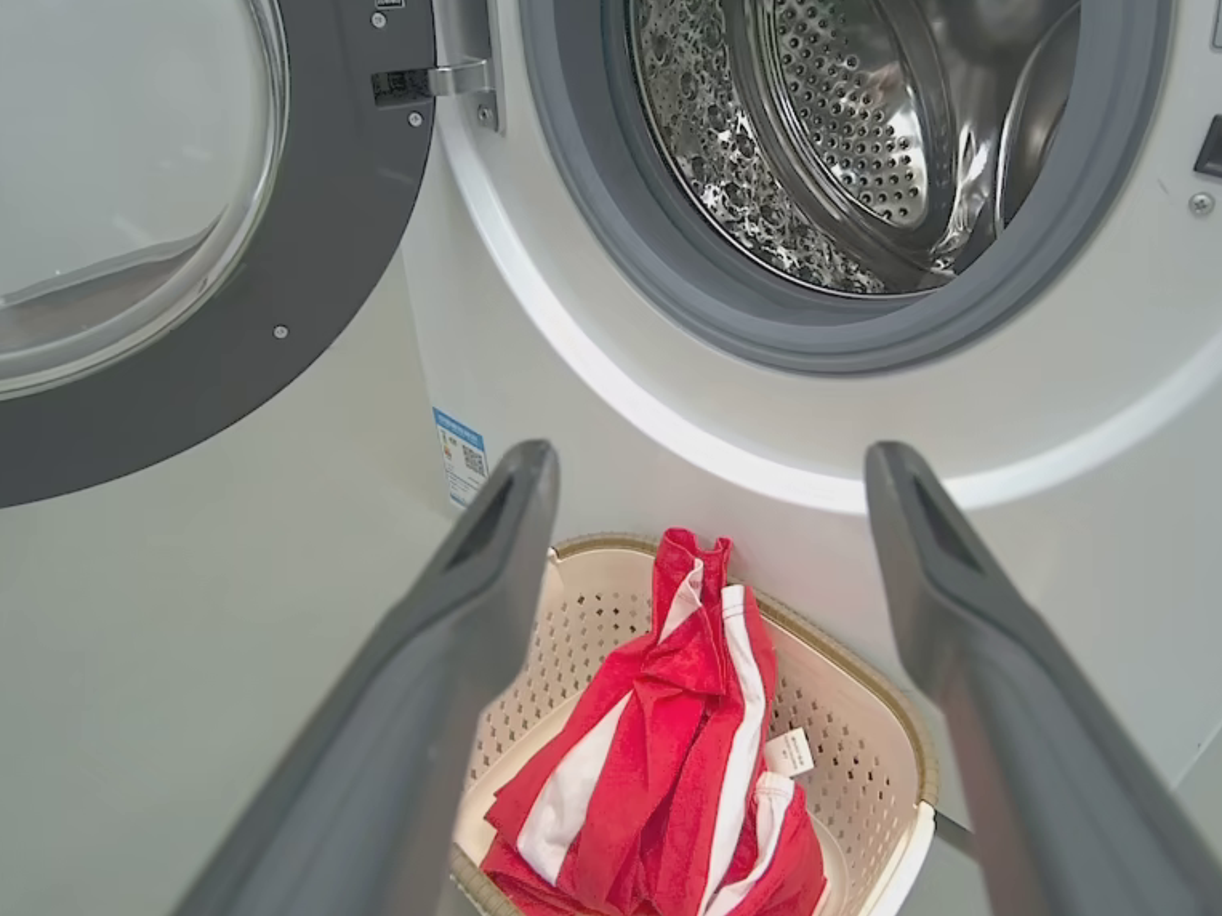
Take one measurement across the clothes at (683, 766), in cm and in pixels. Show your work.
True size ≈ 17.0 cm
Edges: (578, 698), (822, 857)
Size in pixels = √((822 - 578)² + (857 - 698)²) = 291 px
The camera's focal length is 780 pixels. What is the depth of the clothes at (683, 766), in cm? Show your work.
Distance = focal length · true size / size in pixels = 780 · 17.0 / 291 = 45.6 cm
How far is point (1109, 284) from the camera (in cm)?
31.7
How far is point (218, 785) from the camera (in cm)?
53.8
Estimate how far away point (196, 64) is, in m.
0.36
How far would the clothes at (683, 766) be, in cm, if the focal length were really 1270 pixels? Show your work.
Distance = focal length · true size / size in pixels = 1270 · 17.0 / 291 = 74.2 cm
